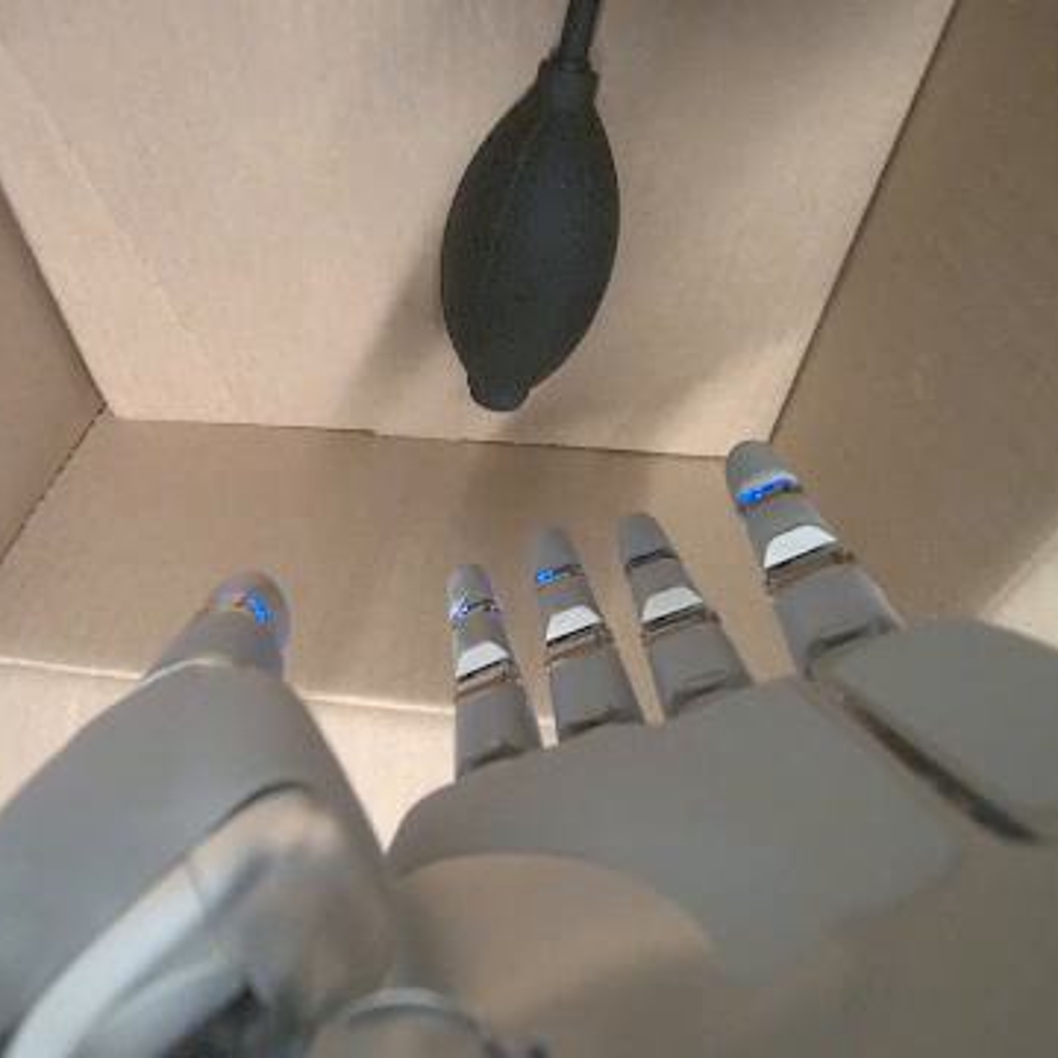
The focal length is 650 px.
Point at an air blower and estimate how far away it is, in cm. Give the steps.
Pixel: (530, 242)
Edges: (453, 198), (617, 211)
Span in pixels = sqrt((617 - 453)**2 + (211 - 198)**2) = 165 px
Physical span ~ 5.0 cm
Depth = focal length * physical span / span in pixels = 650 * 5.0 / 165 = 19.7 cm
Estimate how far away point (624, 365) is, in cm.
26.1
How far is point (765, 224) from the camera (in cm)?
22.0
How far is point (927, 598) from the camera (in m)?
0.178
